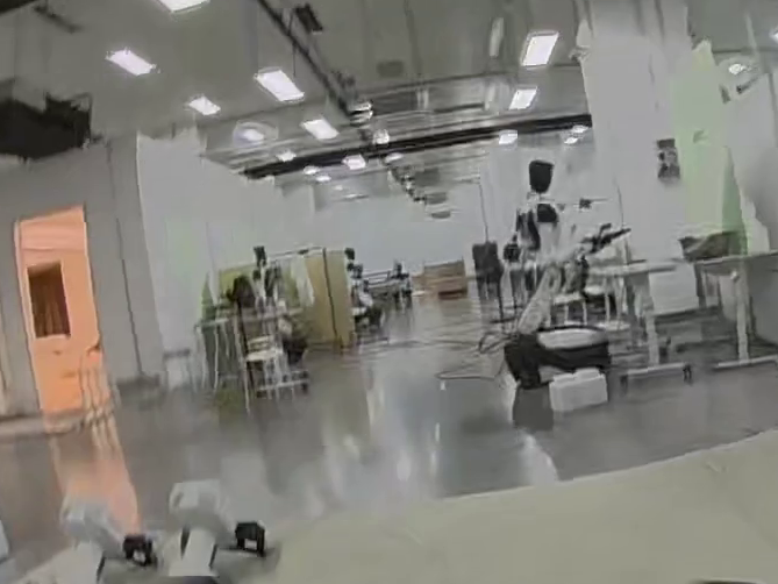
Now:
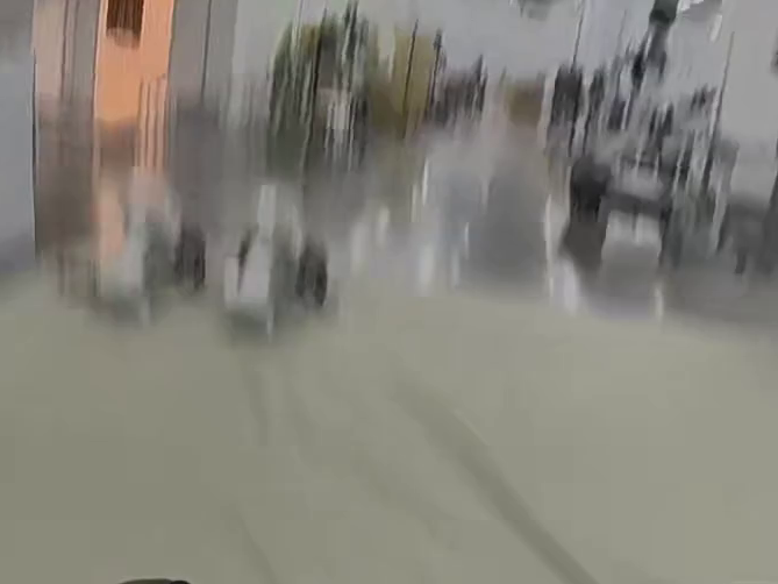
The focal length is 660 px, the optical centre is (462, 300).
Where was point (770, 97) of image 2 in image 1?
[665, 208]
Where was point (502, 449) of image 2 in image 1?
out of view
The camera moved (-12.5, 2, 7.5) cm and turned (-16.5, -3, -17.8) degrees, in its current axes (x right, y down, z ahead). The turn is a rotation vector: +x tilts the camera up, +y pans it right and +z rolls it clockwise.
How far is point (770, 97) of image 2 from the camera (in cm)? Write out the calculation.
In image 1: (665, 208)
Lens distortion: too large to triangulate
Depth by eye ≈ 563.2 cm
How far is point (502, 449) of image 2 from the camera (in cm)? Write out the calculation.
In image 1: out of view, so can't triangulate
Depth by eye ≈ 73.2 cm
